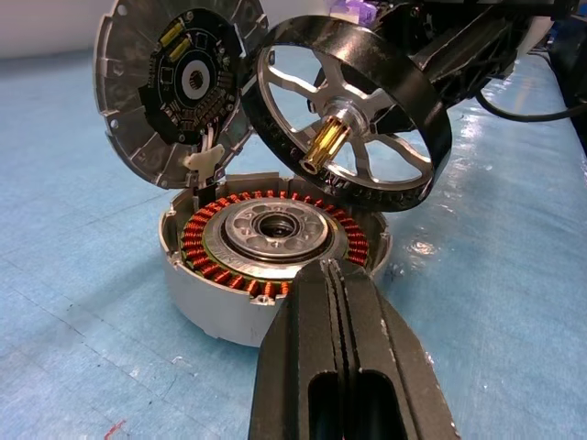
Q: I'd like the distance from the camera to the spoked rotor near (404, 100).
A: 10.5 centimetres
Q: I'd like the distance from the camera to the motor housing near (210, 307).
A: 12.4 centimetres
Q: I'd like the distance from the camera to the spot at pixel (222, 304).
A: 12.1 centimetres
